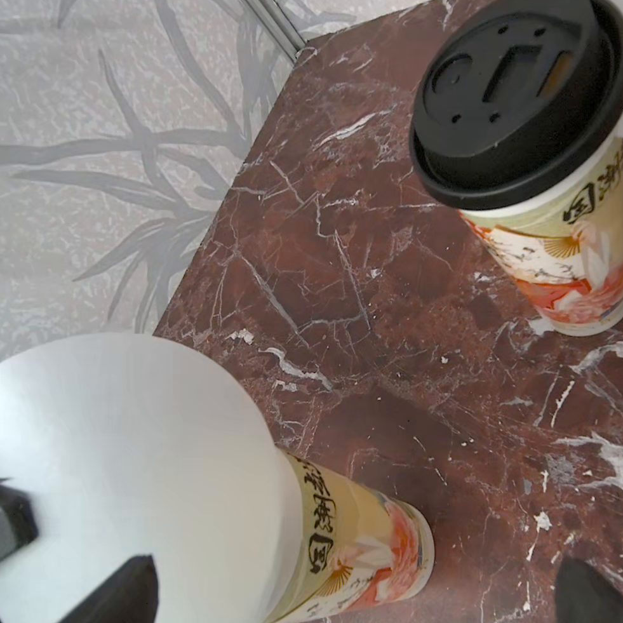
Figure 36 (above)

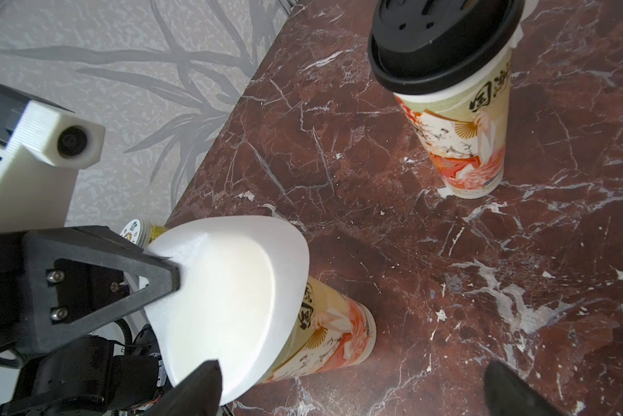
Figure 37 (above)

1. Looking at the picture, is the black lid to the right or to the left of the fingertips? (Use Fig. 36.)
right
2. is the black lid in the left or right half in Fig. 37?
right
